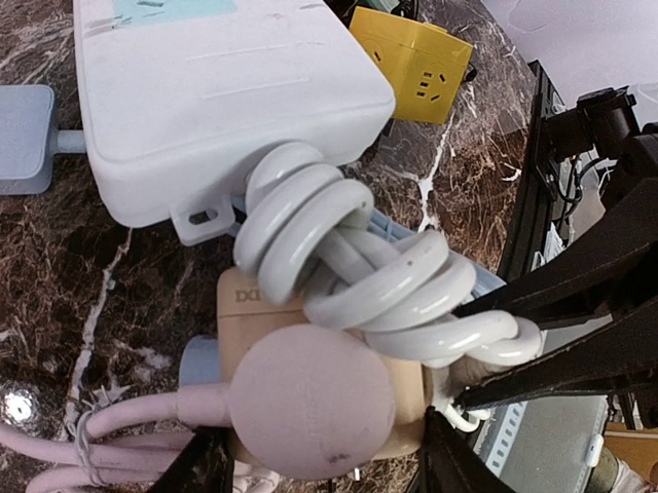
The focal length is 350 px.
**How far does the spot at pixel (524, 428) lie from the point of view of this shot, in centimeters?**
29.2 centimeters

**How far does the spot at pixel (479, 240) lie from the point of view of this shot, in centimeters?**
28.3 centimeters

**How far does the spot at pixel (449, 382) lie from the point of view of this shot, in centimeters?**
9.1 centimeters

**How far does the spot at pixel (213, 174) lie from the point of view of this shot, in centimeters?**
7.5 centimeters

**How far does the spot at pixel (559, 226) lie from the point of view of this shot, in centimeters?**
39.5 centimeters

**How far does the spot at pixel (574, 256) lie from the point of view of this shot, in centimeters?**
8.0 centimeters

